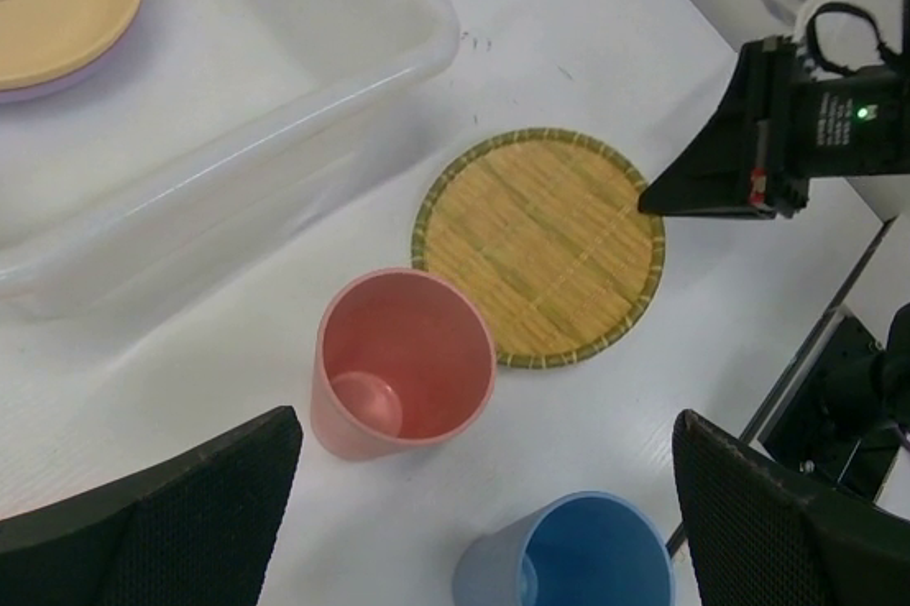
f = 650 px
Imagine a barrier running down the right edge of the frame. Which would be nearer to it sideways, the blue cup at [570, 587] or the pink cup at [406, 357]?
the blue cup

Tearing strips off a print of this image starting at its top, which of the blue cup at [570, 587] or the pink cup at [406, 357] is torn away first?
the pink cup

If you index the photo as a matrix with rows counted from the top, does the blue cup at [570, 587] sit in a later row than the pink cup at [406, 357]?
yes

From the camera's view, to catch the blue cup at [570, 587] before it topples sideways into the pink cup at [406, 357], put the support on its left or right side?
left

